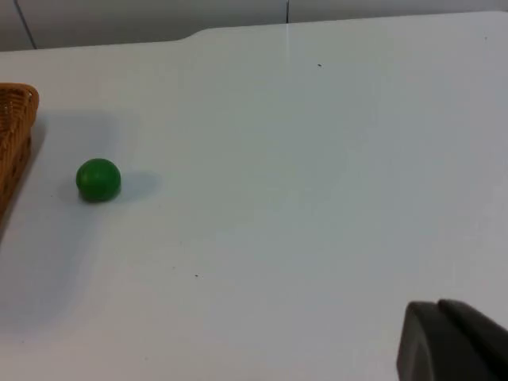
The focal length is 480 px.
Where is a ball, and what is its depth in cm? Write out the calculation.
Pixel: (98, 178)
Edges: (98, 158), (98, 202)
Span in the image = 202 − 158 = 44 px
Real span ≈ 4.7 cm
Distance = focal length × real span / span in the image = 480 × 4.7 / 44 = 51.3 cm
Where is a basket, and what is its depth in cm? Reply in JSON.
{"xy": [17, 127], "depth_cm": 49.1}
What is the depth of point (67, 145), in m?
0.573
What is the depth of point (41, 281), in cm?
45.2
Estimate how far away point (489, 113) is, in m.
0.597
